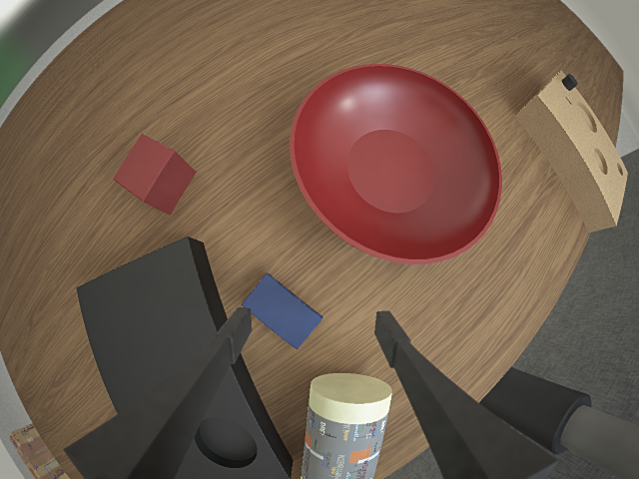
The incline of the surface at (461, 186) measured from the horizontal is 36°.
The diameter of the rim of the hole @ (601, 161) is 4 cm.
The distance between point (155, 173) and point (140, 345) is 13 cm.
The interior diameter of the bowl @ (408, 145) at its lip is 17 cm.
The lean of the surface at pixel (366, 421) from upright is 74°.
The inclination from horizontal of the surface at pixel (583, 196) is 90°.
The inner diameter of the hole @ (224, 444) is 5 cm.
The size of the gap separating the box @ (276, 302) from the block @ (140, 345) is 2 cm.
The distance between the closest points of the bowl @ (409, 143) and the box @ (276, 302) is 6 cm.
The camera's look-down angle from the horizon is 81°.
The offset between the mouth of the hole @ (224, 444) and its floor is 1 cm.
